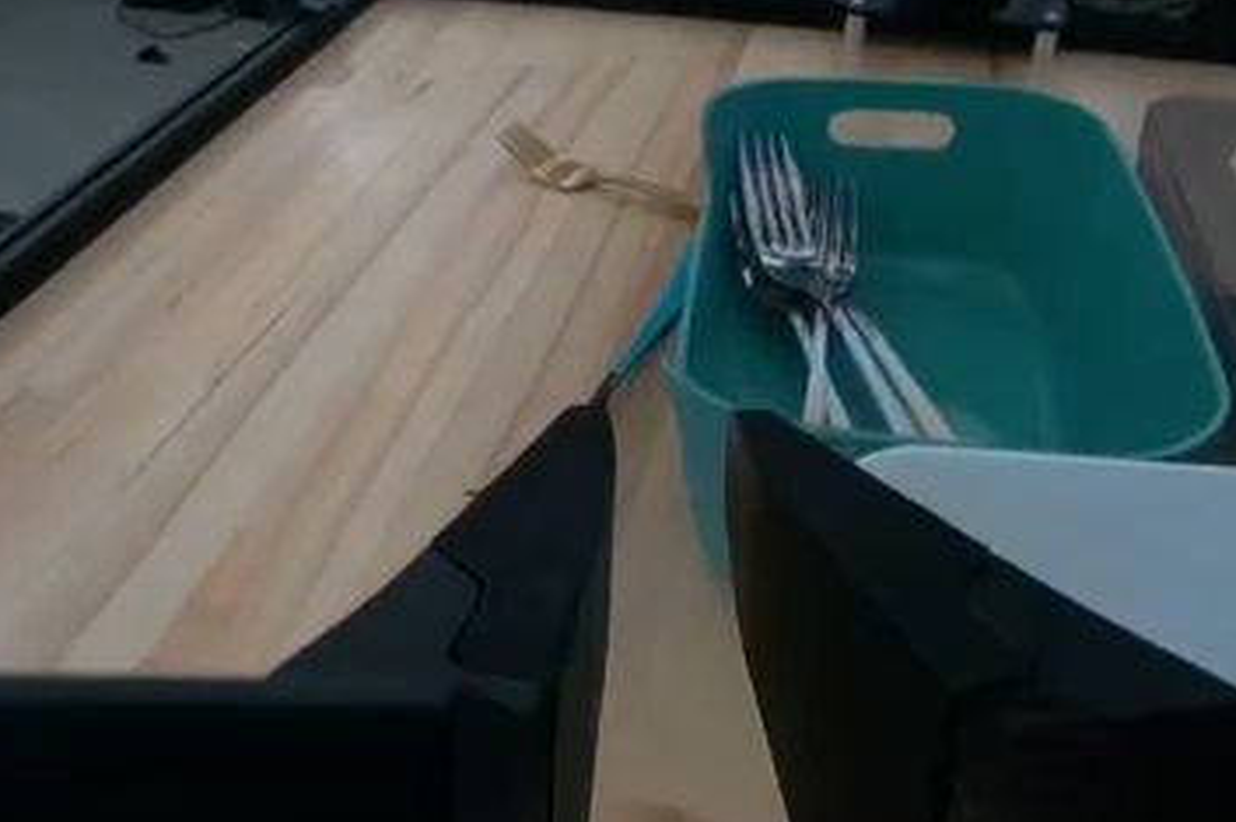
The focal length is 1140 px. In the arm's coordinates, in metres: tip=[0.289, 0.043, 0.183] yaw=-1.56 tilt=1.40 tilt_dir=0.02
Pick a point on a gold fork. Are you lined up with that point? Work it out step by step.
Gold fork: at (568, 176)
Where the gripper would land, going straight down: below the picture
Gap right in the picture ≈ -0.021 m
Gap up in the picture ≈ 0.414 m
Picture right, in the arm's axes = (cos(yaw), sin(yaw)) = (cos(-1.56), sin(-1.56)) = (0.011, -1.000)
Picture up, in the arm's axes = (-sin(yaw), cos(yaw)) = (1.000, 0.011)
Move = gap right × picture right + gap up × picture up = -0.021 × (0.011, -1.000) + 0.414 × (1.000, 0.011) = (0.414, 0.026) m
Target = tip + move = (0.289, 0.043) + (0.414, 0.026) = (0.703, 0.069) m
Length of the move = √(0.414² + 0.026²) = 0.415 m
Lined up (within 0.02 m)? 0.415 ≥ 0.02, so no
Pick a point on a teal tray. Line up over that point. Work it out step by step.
Teal tray: at (1020, 285)
Where the gripper would land, going straight down: below the picture
Gap right in the picture ≈ 0.160 m
Gap up in the picture ≈ 0.303 m
Picture right, in the arm's axes = (cos(yaw), sin(yaw)) = (cos(-1.56), sin(-1.56)) = (0.011, -1.000)
Picture up, in the arm's axes = (-sin(yaw), cos(yaw)) = (1.000, 0.011)
Move = gap right × picture right + gap up × picture up = 0.160 × (0.011, -1.000) + 0.303 × (1.000, 0.011) = (0.305, -0.157) m
Target = tip + move = (0.289, 0.043) + (0.305, -0.157) = (0.594, -0.114) m
Length of the move = √(0.305² + (-0.157)²) = 0.343 m
Lined up before moving (within 0.02 m)? 0.343 ≥ 0.02, so no
